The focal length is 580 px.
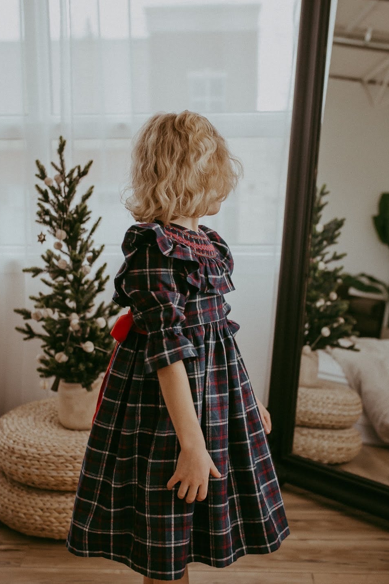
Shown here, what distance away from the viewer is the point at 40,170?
173 cm

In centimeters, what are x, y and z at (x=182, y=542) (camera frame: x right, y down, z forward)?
(-2, 48, 110)

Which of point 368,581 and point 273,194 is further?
point 273,194

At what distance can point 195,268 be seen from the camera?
3.64ft

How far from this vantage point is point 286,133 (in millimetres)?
2119

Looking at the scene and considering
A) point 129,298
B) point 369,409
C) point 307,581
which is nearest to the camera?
point 129,298

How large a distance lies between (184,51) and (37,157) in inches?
25.3

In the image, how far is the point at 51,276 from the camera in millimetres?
1847

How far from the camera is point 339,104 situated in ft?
6.18

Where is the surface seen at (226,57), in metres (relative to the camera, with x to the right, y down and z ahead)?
(0.11, -0.83, 2.09)

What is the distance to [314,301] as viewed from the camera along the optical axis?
2.02 metres

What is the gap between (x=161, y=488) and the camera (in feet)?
3.55

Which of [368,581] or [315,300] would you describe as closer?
[368,581]

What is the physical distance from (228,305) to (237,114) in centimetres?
109

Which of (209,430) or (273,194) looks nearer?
(209,430)

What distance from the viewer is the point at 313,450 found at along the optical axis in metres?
2.06

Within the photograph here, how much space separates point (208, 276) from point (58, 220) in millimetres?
843

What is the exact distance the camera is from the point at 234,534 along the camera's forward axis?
1.18m

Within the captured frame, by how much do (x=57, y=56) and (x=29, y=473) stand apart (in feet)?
4.64

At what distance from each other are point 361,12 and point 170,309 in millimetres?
1313

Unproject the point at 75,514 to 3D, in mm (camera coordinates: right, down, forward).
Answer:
(-246, 459, 1178)

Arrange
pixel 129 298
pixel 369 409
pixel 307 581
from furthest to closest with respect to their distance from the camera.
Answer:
pixel 369 409
pixel 307 581
pixel 129 298

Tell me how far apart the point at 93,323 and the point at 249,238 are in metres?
0.71
